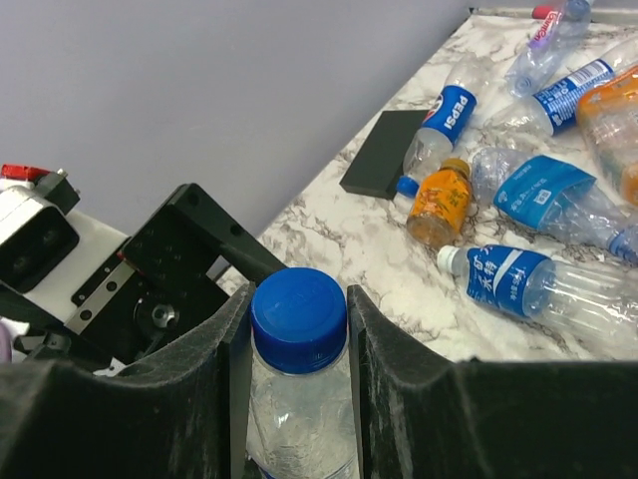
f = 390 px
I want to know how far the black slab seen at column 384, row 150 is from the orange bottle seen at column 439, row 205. 0.193 meters
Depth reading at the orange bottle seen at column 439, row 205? 0.467 meters
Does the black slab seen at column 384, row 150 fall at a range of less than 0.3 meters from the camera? no
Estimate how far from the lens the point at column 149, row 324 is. 0.229 meters
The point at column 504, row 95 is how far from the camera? 0.576 meters
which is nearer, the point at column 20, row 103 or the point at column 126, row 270 the point at column 126, row 270
